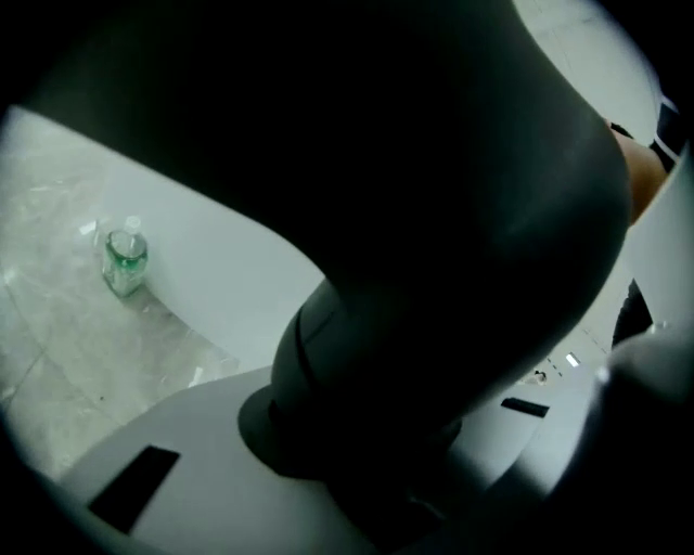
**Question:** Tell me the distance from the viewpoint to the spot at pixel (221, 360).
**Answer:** 36.8 centimetres.

